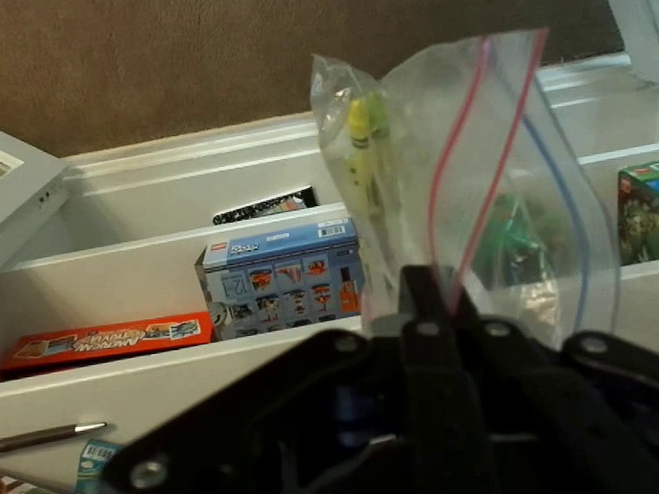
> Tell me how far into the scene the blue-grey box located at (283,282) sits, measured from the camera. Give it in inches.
28.5 inches or so.
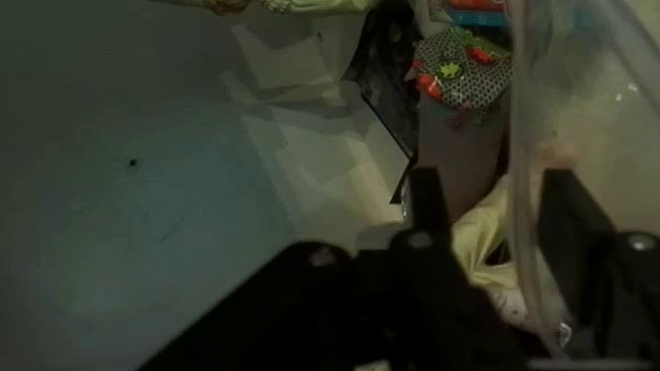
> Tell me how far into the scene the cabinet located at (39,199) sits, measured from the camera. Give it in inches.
19.6 inches or so.
